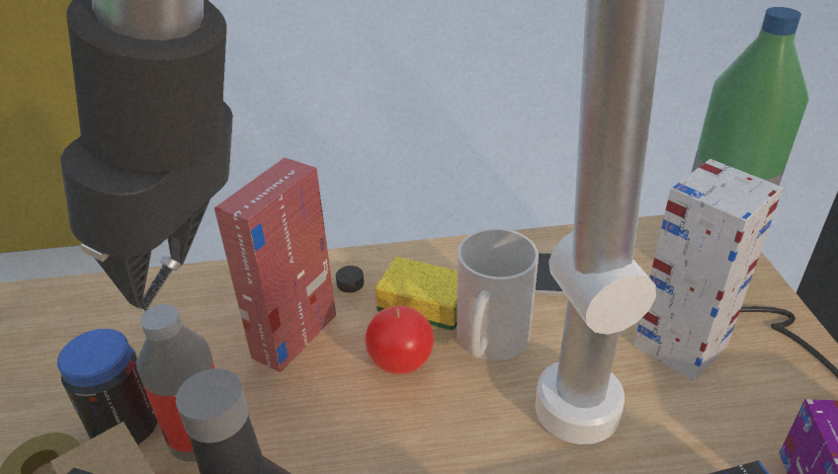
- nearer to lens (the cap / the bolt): the bolt
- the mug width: 75 millimeters
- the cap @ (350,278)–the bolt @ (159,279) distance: 382 millimeters
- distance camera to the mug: 679 millimeters
